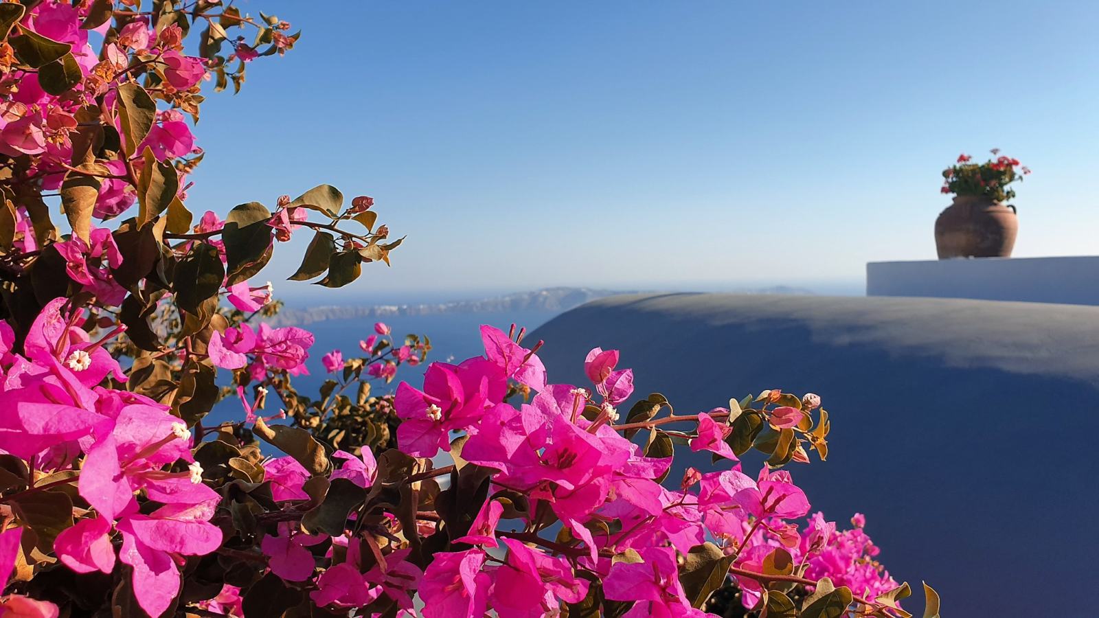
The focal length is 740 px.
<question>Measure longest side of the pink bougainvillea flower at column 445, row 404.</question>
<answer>About 0.055 meters.</answer>
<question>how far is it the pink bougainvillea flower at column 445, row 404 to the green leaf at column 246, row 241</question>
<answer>About 0.123 meters.</answer>
